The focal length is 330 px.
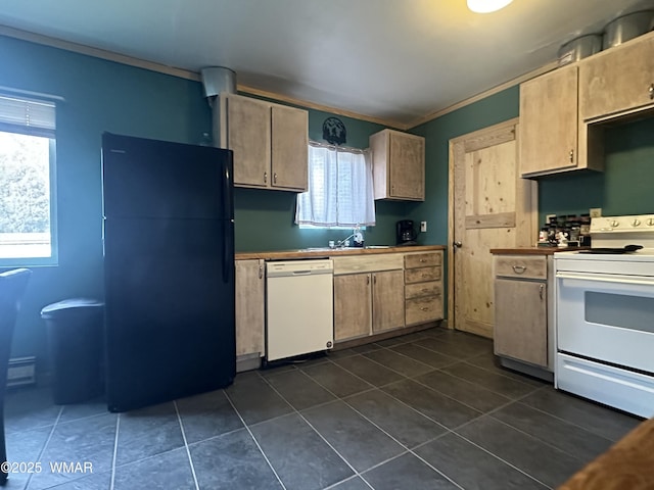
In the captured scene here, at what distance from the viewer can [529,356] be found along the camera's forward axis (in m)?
2.38

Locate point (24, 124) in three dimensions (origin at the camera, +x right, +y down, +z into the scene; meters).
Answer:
(-2.16, -0.86, 2.33)

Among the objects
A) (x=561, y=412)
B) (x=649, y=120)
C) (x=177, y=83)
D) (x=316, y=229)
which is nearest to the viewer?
(x=561, y=412)

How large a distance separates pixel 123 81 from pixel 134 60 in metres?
0.19

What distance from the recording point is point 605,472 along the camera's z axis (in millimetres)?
363

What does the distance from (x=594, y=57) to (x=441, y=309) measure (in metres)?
2.58

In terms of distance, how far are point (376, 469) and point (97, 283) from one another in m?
2.40

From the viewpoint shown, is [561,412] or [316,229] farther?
[316,229]

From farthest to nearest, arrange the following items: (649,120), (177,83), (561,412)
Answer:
(177,83) > (649,120) > (561,412)

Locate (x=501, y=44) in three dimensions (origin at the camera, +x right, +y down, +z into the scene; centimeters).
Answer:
(134, -155, 252)

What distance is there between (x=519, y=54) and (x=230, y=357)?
3.27 meters

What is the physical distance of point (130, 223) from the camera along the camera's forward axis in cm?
199

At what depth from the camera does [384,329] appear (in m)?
3.26

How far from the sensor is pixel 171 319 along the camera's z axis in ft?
6.86

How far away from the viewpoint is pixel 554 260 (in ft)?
7.24

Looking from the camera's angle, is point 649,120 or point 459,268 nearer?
point 649,120

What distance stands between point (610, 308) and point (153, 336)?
110 inches

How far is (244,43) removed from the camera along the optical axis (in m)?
2.47

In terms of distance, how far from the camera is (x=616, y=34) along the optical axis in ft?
7.22

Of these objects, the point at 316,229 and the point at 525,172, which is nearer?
the point at 525,172

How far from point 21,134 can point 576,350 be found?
4081 millimetres

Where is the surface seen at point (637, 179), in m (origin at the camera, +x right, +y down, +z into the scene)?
(2.23, -0.47, 2.35)

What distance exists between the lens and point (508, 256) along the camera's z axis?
8.35 ft
